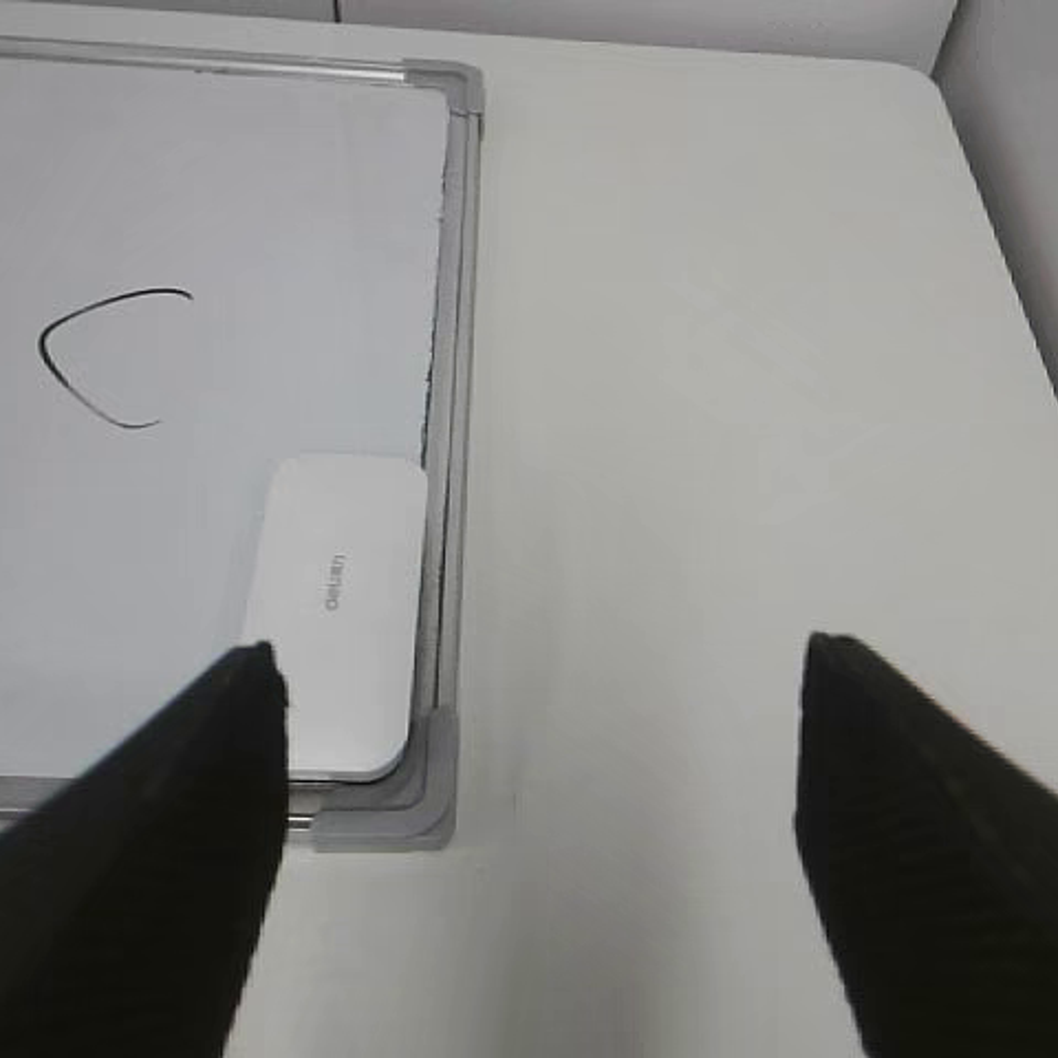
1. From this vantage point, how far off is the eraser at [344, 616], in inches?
15.4 in
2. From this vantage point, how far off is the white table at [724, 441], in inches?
19.5 in
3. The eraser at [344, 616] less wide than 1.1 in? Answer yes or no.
No
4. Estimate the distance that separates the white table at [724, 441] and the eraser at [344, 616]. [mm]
199 mm
